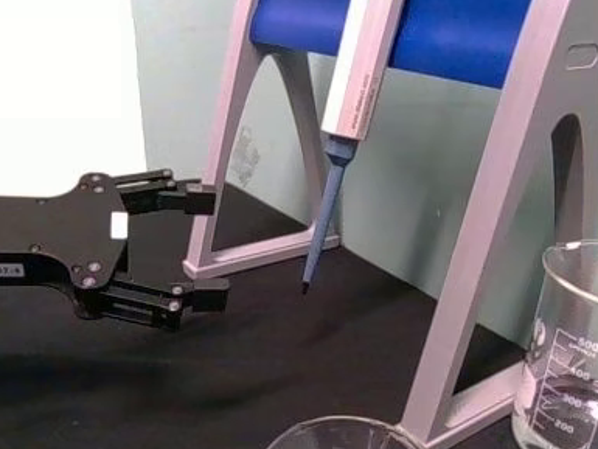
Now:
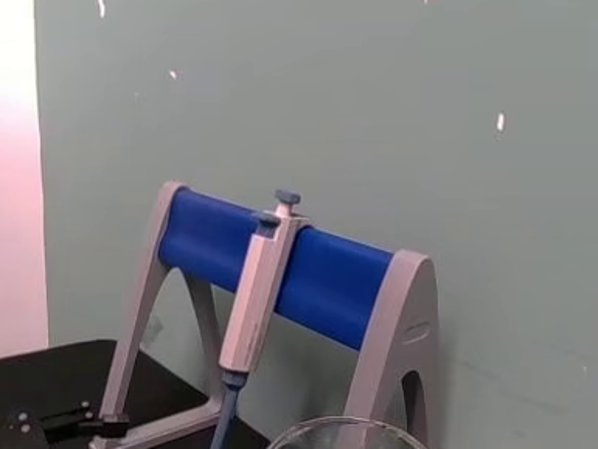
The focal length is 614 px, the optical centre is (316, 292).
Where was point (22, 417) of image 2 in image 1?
[95, 178]
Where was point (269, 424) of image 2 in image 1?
[376, 250]
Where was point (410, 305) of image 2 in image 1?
[578, 11]
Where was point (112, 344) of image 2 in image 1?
hidden
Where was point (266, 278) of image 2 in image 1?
[379, 14]
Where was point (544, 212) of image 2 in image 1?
out of view
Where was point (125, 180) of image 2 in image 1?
out of view
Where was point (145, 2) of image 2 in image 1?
out of view
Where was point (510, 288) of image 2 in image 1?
out of view
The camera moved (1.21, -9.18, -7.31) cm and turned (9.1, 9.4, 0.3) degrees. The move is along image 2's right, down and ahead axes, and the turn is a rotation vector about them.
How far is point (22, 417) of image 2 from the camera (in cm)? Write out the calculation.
Same point in image 1: (95, 178)
Lens distortion: small
With the camera's turn undone = (95, 178) rotated by (-9.1, -9.4, -0.3) degrees = (-22, 274)
Shift in y = 274 - 417 = -143 px
Pixels from centre = 274 - 292 = -18 px
Depth = (focal length * move down - pixels from centre * move ahead) / shift = (614 * (-9.18) - (-18) * (-7.31)) / (-143) = (-5636.52 - 131.58) / (-143) = -5768.1 / (-143) = 40.3 cm
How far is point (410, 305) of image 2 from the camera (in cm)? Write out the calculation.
Same point in image 1: (578, 11)
Lens distortion: small
With the camera's turn undone = (578, 11) rotated by (-9.1, -9.4, -0.3) degrees = (454, 132)
Shift in y = 132 - 305 = -173 px
Pixels from centre = 132 - 292 = -160 px
Depth = (focal length * move down - pixels from centre * move ahead) / shift = (614 * (-9.18) - (-160) * (-7.31)) / (-173) = (-5636.52 - 1169.6) / (-173) = -6806.12 / (-173) = 39.3 cm
